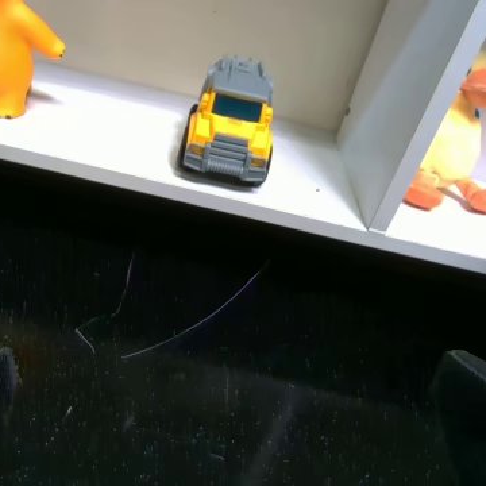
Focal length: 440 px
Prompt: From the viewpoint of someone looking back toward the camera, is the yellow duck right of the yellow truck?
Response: no

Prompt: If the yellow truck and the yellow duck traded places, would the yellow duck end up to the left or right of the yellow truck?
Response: left

